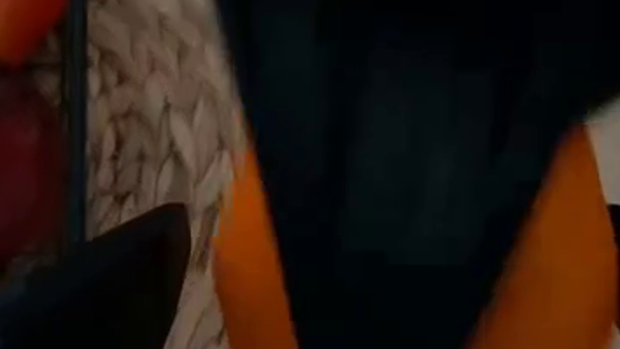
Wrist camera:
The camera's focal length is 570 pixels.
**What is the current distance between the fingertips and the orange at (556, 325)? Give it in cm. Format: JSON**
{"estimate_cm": 4.1}

